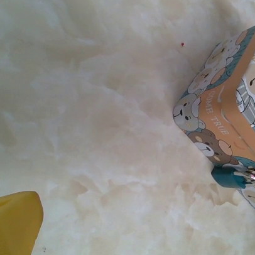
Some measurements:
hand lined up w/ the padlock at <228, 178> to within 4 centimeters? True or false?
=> false
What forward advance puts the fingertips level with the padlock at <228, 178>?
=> 11.3 centimeters
